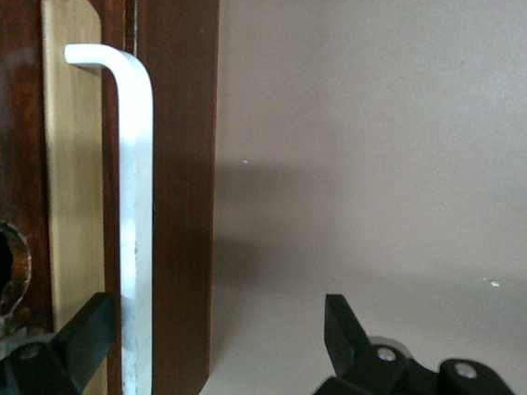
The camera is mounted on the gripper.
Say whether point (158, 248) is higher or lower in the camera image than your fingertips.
higher

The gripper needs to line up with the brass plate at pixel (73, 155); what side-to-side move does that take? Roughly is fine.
0.06 m left

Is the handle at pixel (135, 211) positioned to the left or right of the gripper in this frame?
left

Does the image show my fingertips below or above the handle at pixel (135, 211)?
below

